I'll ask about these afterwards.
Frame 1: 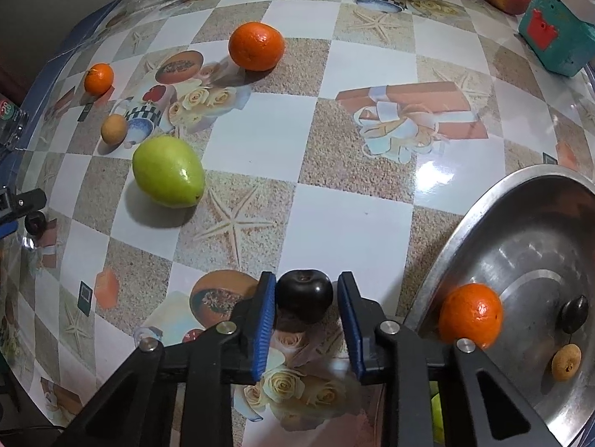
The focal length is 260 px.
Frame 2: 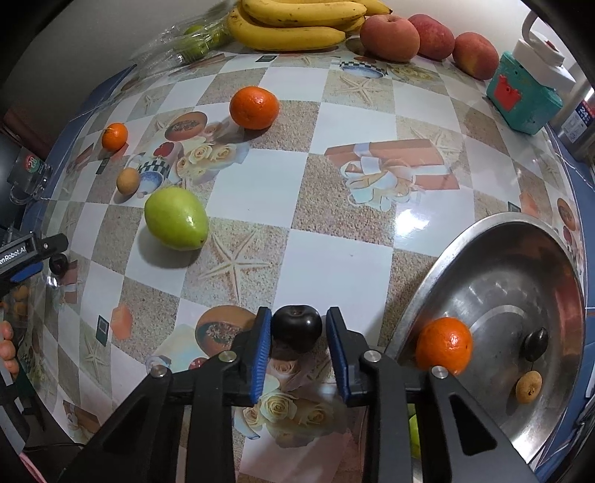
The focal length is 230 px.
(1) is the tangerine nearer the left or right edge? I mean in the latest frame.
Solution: right
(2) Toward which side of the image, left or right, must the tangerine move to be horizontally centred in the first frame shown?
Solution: left
